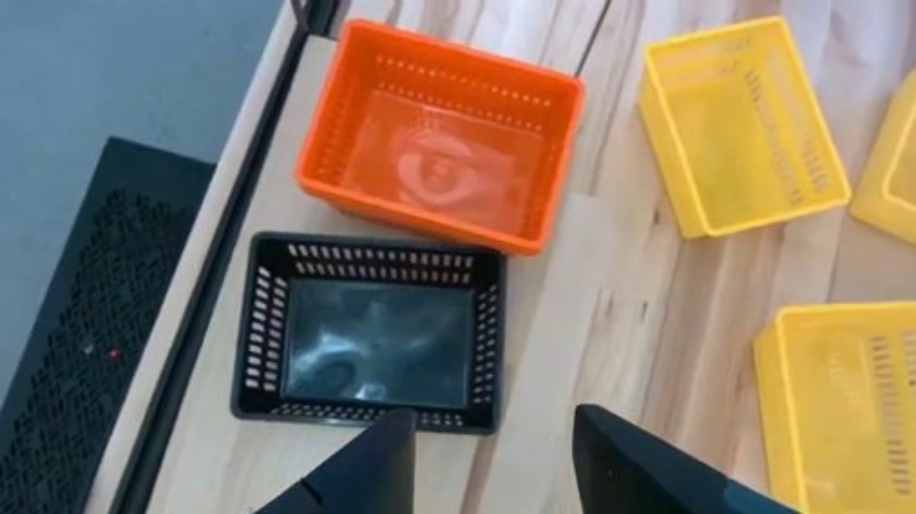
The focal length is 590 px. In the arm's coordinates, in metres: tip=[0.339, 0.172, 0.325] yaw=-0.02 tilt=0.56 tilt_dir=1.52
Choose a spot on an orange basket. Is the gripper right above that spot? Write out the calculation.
Orange basket: at (437, 152)
Where the gripper would land: (449, 452)
Gap right in the image ≈ -0.008 m
Gap up in the image ≈ 0.211 m
Image right, in the arm's axes = (cos(yaw), sin(yaw)) = (cos(-0.02), sin(-0.02)) = (1.000, -0.020)
Image up, in the arm's axes = (-sin(yaw), cos(yaw)) = (0.020, 1.000)
Move = gap right × image right + gap up × image up = -0.008 × (1.000, -0.020) + 0.211 × (0.020, 1.000) = (-0.004, 0.211) m
Target = tip + move = (0.339, 0.172) + (-0.004, 0.211) = (0.335, 0.383) m
Length of the move = √((-0.004)² + 0.211²) = 0.211 m
Lined up (within 0.02 m)? 0.211 ≥ 0.02, so no
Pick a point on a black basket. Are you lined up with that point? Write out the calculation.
Black basket: at (372, 315)
Where the gripper would land: (449, 452)
Gap right in the image ≈ -0.053 m
Gap up in the image ≈ 0.093 m
Image right, in the arm's axes = (cos(yaw), sin(yaw)) = (cos(-0.02), sin(-0.02)) = (1.000, -0.020)
Image up, in the arm's axes = (-sin(yaw), cos(yaw)) = (0.020, 1.000)
Move = gap right × image right + gap up × image up = -0.053 × (1.000, -0.020) + 0.093 × (0.020, 1.000) = (-0.051, 0.094) m
Target = tip + move = (0.339, 0.172) + (-0.051, 0.094) = (0.288, 0.266) m
Length of the move = √((-0.051)² + 0.094²) = 0.107 m
Lined up (within 0.02 m)? 0.107 ≥ 0.02, so no
